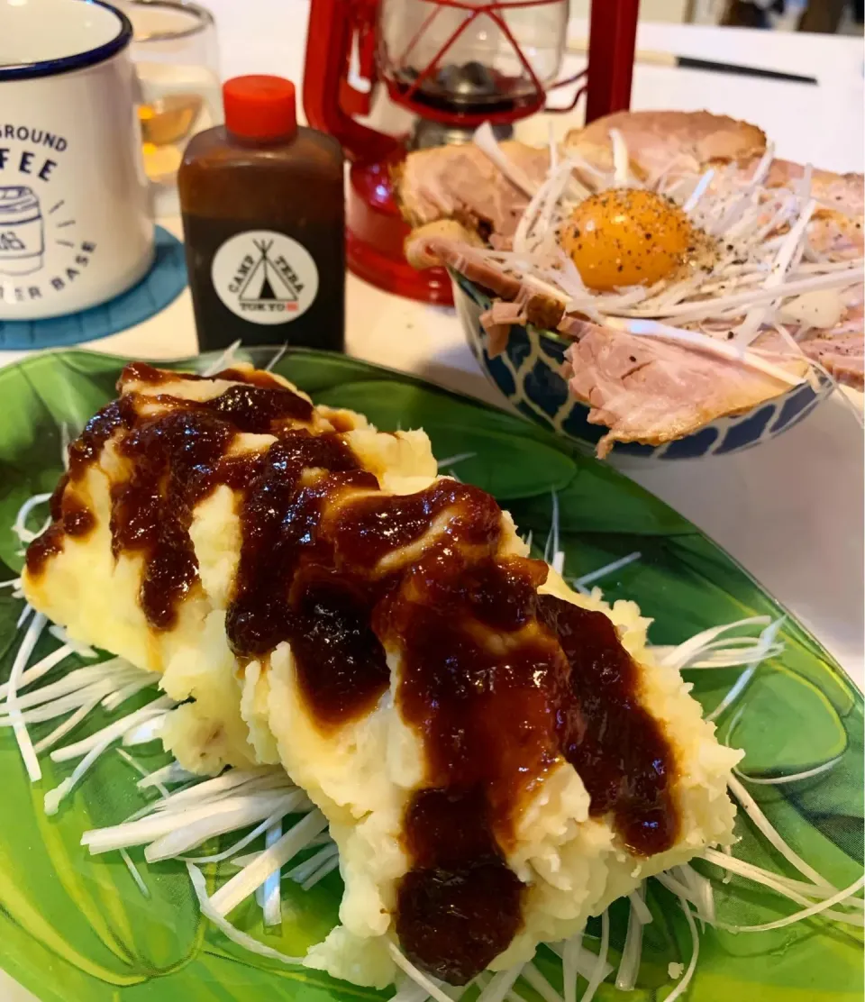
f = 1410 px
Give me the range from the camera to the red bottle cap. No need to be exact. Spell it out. forty-six centimetres
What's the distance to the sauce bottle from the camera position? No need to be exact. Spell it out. forty-seven centimetres
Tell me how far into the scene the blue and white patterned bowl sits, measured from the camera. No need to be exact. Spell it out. forty-five centimetres
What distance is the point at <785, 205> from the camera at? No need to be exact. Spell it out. forty-eight centimetres
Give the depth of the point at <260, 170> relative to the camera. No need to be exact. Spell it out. forty-six centimetres
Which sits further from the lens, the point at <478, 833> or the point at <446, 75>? the point at <446, 75>
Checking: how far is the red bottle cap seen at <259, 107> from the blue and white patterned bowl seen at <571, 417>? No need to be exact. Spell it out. fourteen centimetres
